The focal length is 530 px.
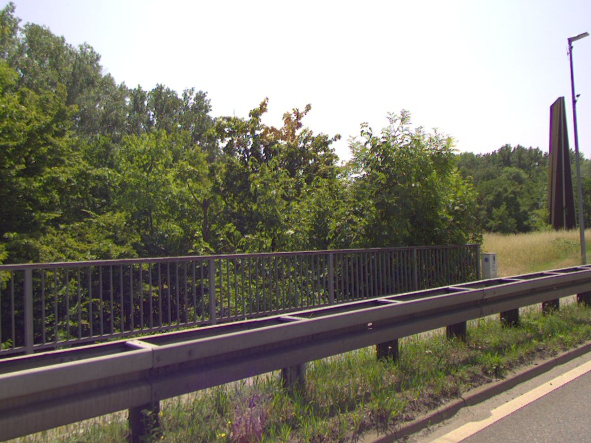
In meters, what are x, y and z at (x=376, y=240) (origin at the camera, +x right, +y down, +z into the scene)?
(1.60, 0.37, 10.96)

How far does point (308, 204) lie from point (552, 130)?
45.7 m

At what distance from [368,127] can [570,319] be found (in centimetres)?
503

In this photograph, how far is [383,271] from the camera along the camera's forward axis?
10592mm

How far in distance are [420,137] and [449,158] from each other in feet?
2.65

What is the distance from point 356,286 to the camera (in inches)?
439

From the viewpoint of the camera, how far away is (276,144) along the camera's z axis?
51.8 ft

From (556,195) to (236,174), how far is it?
133 feet

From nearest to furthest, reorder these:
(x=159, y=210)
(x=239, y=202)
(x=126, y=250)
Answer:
(x=126, y=250) → (x=159, y=210) → (x=239, y=202)

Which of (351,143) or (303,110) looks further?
(303,110)

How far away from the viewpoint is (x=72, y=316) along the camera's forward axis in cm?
1141

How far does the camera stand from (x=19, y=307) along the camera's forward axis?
955 centimetres

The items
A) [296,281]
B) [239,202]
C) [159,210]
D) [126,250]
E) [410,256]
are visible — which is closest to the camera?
[296,281]

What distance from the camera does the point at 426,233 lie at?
11802 millimetres

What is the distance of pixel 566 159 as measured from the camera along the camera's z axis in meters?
47.3

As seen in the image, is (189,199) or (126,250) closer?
(126,250)

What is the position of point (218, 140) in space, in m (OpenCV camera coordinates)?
(-2.18, -2.22, 14.84)

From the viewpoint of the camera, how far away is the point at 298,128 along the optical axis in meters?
16.1

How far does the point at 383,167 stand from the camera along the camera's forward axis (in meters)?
11.0

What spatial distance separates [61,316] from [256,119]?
743 cm

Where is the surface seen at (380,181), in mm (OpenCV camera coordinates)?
(1657, -759, 10784)

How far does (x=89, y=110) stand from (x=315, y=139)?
61.7 metres

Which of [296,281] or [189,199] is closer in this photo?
[296,281]
